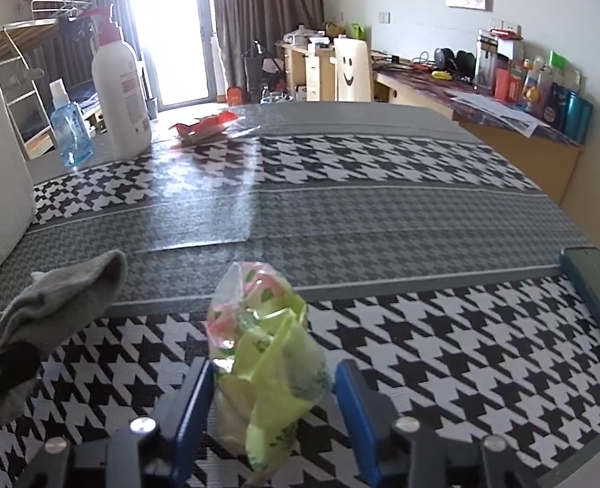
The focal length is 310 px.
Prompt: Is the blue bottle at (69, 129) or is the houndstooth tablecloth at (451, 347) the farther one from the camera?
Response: The blue bottle.

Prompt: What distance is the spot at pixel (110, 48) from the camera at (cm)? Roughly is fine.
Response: ~24 centimeters.

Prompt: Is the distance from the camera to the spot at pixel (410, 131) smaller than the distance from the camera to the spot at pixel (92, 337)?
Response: Nope.

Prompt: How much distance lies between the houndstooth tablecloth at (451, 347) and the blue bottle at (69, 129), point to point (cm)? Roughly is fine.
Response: ~47 centimeters.

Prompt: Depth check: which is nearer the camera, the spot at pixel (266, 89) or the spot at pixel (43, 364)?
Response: The spot at pixel (43, 364).

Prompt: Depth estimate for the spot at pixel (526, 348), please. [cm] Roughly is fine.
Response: ~13 centimeters.

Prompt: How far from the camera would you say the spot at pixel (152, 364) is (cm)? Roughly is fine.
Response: ~12 centimeters.

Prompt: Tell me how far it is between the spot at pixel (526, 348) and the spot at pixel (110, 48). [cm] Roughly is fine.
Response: ~44 centimeters.

